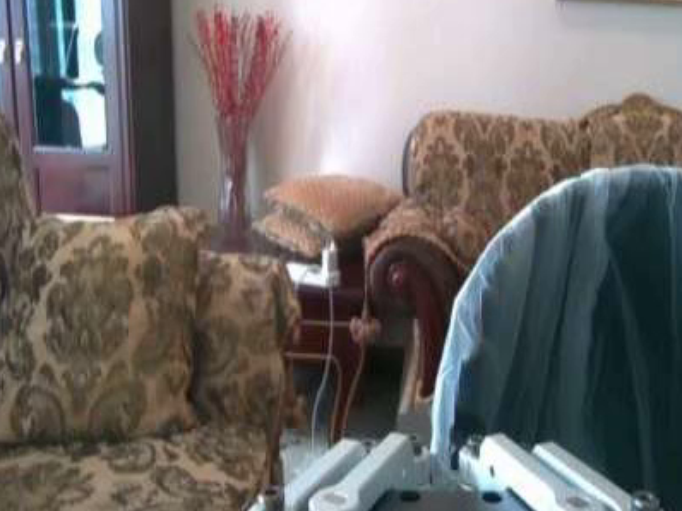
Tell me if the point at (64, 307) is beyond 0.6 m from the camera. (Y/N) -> Y.
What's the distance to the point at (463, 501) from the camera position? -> 0.14 m.
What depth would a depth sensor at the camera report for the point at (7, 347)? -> 1.23 m.
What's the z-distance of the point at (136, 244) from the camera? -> 1.27 m.
